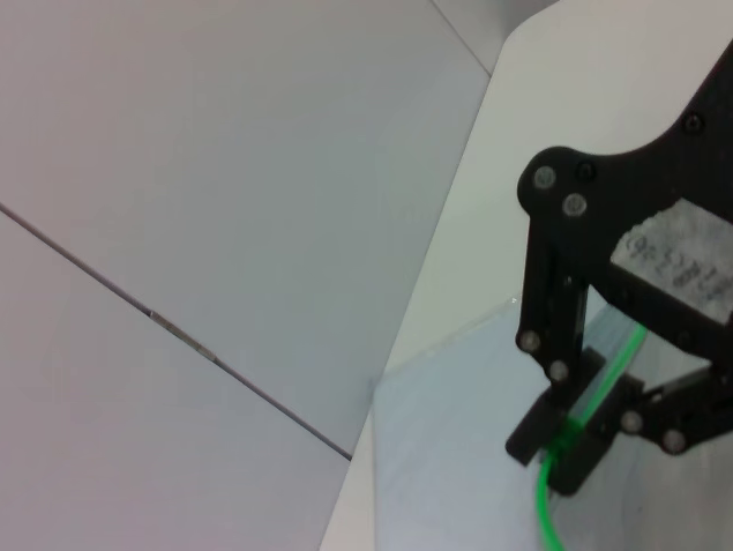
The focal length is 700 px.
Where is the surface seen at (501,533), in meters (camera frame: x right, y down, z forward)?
(0.067, 0.127, 0.350)

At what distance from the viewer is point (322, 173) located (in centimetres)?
49.5

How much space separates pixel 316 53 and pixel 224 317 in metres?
0.212

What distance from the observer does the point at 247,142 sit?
1.470ft

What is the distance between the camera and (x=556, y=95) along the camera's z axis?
585mm

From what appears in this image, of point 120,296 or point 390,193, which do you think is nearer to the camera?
point 120,296

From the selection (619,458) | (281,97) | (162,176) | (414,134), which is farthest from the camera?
(414,134)

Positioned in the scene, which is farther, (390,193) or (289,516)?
(390,193)

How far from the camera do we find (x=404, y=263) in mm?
546

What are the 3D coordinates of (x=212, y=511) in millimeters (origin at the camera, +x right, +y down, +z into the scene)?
(-85, 131, 391)

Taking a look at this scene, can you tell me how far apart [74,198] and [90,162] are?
0.073ft

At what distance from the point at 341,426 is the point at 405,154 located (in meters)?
0.229

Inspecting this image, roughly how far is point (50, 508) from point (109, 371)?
0.227 ft

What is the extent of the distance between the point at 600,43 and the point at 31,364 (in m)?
0.489

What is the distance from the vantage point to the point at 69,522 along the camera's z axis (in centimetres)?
33.5

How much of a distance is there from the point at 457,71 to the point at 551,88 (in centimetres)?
9.3

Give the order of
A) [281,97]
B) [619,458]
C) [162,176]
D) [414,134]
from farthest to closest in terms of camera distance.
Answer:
1. [414,134]
2. [281,97]
3. [162,176]
4. [619,458]

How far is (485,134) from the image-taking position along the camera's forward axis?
631 millimetres

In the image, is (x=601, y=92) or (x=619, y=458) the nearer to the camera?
(x=619, y=458)

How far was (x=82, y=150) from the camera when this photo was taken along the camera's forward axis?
367 mm

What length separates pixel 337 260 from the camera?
493 mm

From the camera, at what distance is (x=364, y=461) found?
1.522ft

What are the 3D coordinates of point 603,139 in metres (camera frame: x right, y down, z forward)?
(0.167, -0.096, 0.503)
